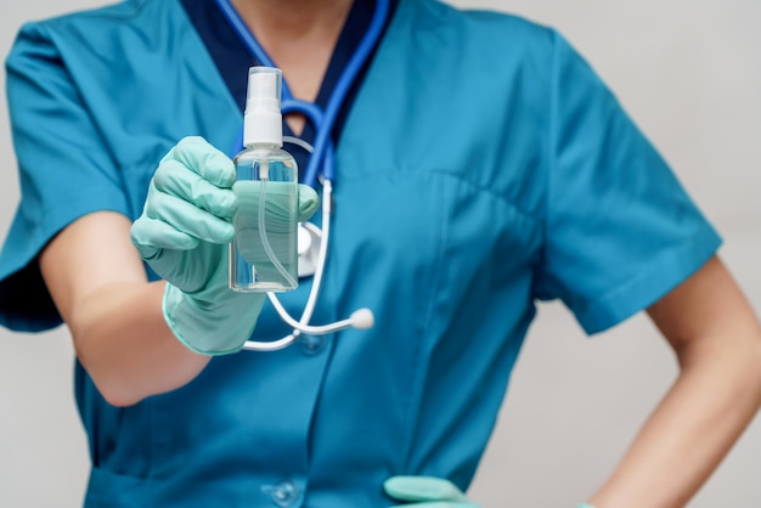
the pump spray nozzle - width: 0.019 m
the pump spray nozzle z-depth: 1.091 m
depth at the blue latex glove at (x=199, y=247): 1.132 m
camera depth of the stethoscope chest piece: 1.291 m
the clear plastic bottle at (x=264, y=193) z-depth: 1.093 m
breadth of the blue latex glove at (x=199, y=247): 0.106 m
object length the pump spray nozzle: 0.044 m
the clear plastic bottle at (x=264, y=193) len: 0.129 m
